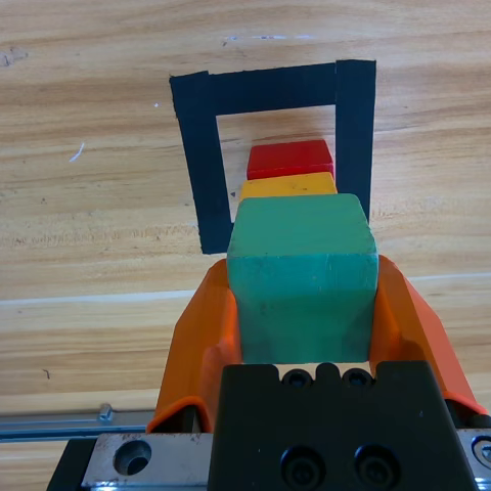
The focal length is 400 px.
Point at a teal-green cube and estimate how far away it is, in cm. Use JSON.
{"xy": [302, 260], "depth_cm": 11.2}
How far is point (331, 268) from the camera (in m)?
0.11
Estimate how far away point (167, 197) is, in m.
0.23
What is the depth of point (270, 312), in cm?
12.0
